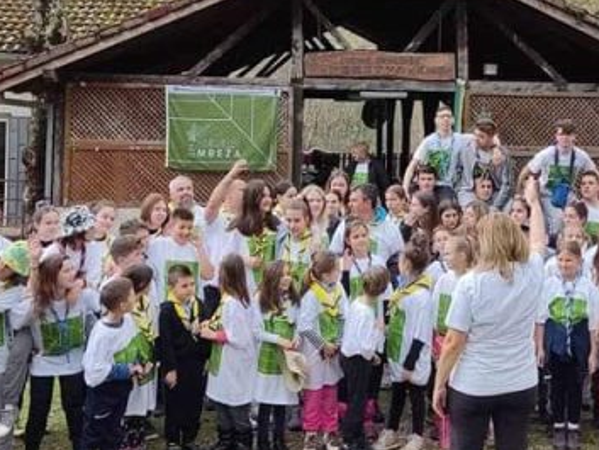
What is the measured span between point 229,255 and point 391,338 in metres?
1.25

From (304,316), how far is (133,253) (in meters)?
1.22

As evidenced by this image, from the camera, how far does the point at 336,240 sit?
6948mm

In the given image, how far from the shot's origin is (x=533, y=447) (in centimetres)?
673

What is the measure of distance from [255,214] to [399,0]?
6117 mm

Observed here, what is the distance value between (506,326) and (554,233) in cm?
392

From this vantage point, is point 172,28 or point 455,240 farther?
point 172,28

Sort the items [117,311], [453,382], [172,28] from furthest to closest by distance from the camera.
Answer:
[172,28] → [117,311] → [453,382]

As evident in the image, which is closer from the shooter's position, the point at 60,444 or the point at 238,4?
the point at 60,444

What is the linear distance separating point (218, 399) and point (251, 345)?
1.41 ft

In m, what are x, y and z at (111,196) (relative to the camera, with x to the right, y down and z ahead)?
(-2.13, -0.35, 10.87)

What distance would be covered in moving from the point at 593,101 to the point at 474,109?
1.40 meters

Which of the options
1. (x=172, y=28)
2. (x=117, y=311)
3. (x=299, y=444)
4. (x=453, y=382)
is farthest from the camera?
(x=172, y=28)

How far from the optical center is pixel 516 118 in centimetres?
1052

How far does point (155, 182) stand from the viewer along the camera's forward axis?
35.6ft

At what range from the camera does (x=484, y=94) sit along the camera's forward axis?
10.5 m

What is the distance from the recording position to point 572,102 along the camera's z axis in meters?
10.5

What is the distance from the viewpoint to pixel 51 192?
36.7 feet

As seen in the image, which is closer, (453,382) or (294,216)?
(453,382)

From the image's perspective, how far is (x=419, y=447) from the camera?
663cm

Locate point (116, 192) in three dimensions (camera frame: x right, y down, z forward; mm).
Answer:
(-2076, -385, 10865)

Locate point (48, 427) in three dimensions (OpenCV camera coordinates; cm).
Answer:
(-194, 155, 770)

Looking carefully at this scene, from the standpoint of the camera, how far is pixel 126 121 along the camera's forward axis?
10754mm
